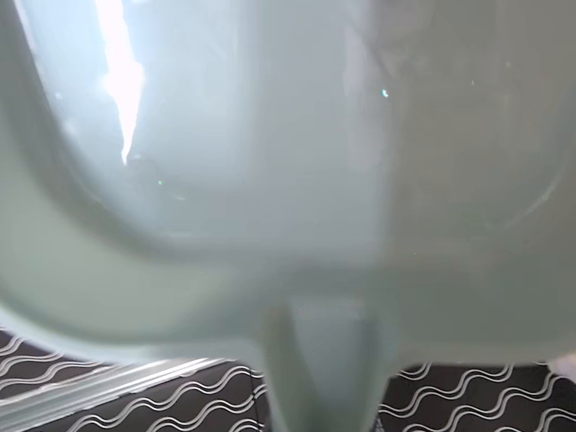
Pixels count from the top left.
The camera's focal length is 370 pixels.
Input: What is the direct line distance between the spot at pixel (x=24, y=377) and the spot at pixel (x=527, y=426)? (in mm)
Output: About 747 millimeters
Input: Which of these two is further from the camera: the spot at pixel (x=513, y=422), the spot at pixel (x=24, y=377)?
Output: The spot at pixel (x=24, y=377)
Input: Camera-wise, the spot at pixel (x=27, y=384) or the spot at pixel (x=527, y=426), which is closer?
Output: The spot at pixel (x=527, y=426)
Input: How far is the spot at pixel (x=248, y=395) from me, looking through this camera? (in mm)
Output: About 579 millimeters
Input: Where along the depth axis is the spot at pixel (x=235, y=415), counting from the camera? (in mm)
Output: About 562 millimeters
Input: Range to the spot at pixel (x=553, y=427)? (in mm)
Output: About 474 millimeters
